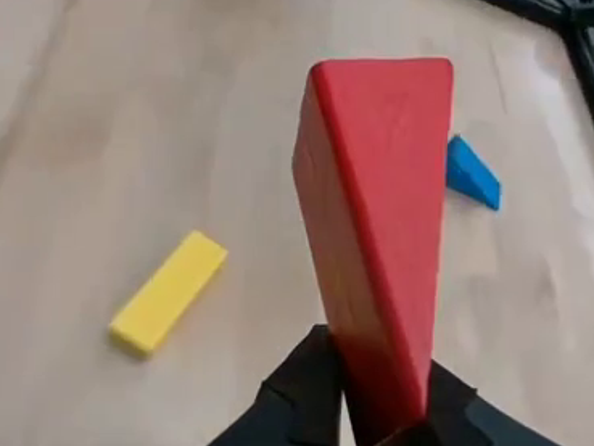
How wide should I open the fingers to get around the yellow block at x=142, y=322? Approx. 0.9 inches
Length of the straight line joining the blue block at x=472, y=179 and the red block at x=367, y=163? Approx. 13.3 inches
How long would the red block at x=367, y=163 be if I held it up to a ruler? Approx. 2.5 inches
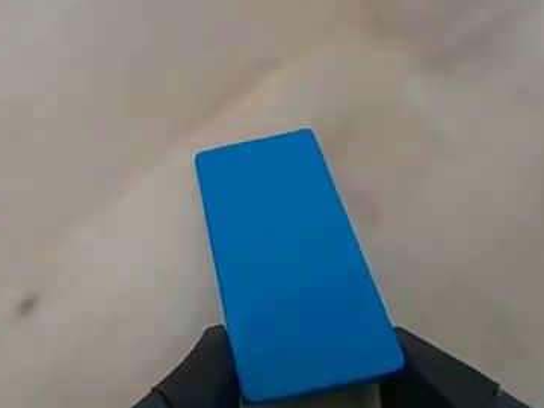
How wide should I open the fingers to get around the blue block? Approx. 1.1 inches
